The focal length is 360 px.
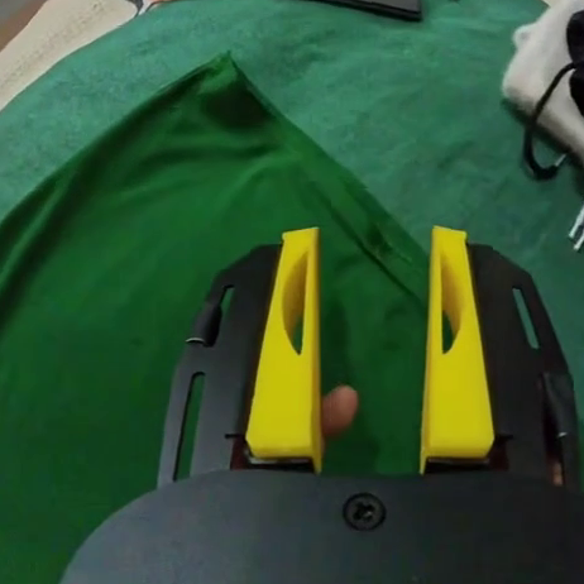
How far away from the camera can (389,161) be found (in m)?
0.311

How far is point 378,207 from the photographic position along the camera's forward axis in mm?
296

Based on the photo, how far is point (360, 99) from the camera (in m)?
0.328

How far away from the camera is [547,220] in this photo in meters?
0.294

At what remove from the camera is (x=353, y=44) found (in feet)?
1.130

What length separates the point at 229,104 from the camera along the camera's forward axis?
323 millimetres

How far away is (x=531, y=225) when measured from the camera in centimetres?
29.4

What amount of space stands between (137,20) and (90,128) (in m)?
0.181

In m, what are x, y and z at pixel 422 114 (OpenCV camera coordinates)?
(0.131, -0.185, 0.322)

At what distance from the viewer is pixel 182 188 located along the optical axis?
0.308 metres

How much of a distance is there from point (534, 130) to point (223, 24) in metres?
0.395

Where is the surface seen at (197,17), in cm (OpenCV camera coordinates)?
(-13.7, -32.7, 35.6)

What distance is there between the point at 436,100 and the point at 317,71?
0.446 ft

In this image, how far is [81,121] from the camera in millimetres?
330

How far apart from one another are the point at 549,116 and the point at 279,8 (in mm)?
356

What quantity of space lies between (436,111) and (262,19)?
240 mm

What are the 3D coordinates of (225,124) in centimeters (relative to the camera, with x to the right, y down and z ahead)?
(-7.0, -15.7, 32.1)

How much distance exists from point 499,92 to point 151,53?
0.420 meters
